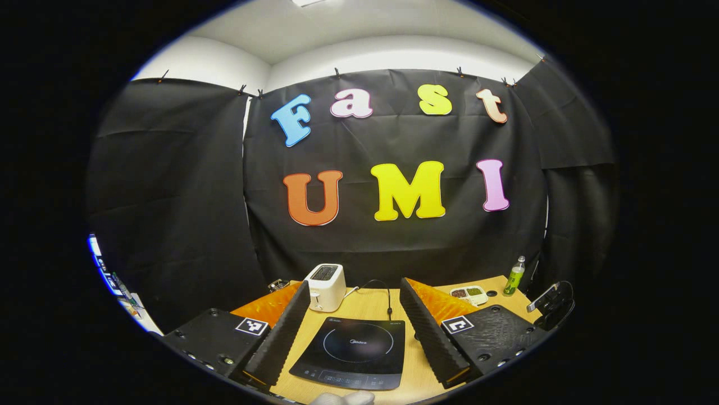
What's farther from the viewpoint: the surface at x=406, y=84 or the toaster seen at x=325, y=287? The surface at x=406, y=84 is the more distant one.
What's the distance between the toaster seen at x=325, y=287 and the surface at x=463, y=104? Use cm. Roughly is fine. It's about 119 centimetres.
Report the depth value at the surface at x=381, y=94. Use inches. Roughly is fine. Somewhere near 31 inches.
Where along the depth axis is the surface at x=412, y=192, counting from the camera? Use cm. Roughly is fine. 80 centimetres, roughly.
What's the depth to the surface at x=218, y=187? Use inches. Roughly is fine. Somewhere near 28 inches.
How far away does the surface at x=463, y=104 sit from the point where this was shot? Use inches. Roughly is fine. I'd estimate 28 inches.
